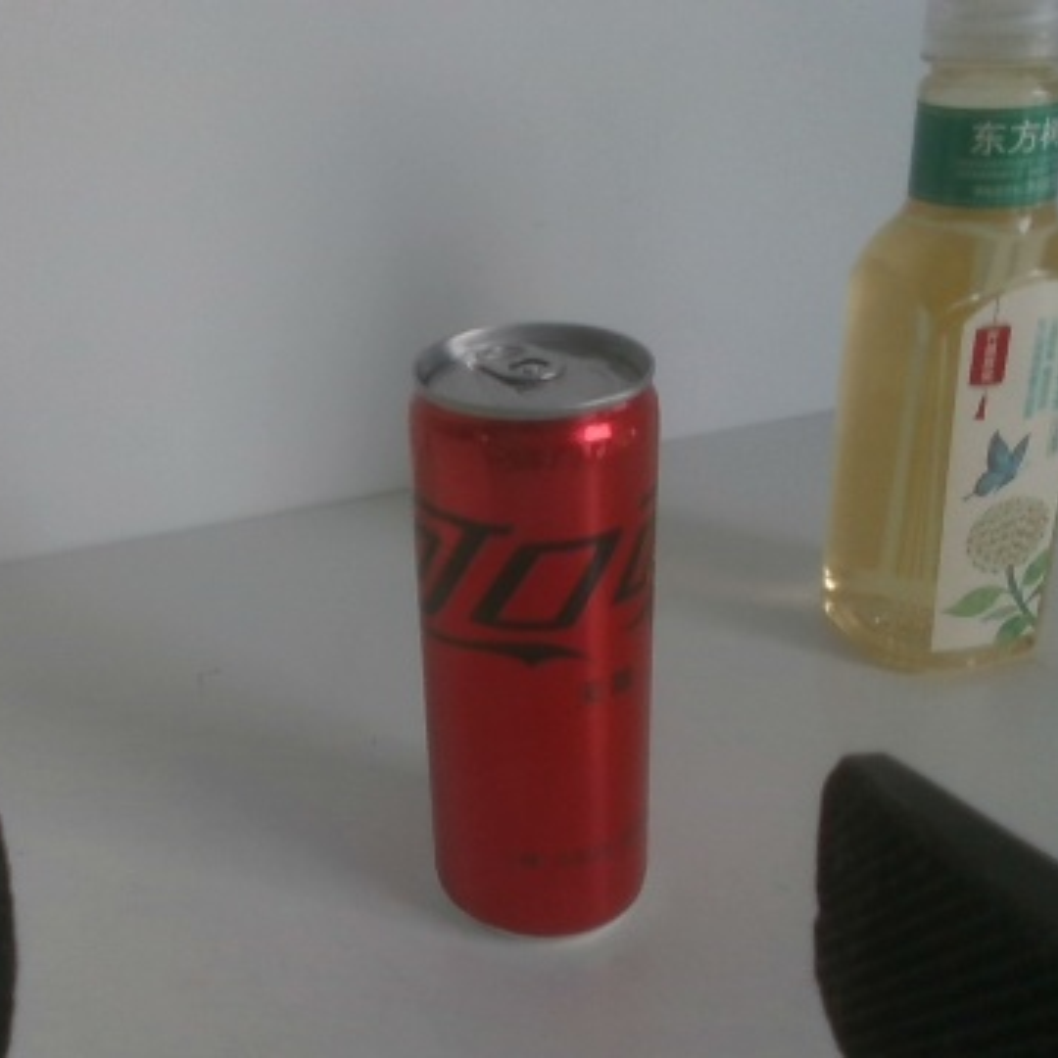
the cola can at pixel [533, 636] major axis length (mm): 158
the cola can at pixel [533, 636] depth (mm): 295
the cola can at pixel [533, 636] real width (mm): 53
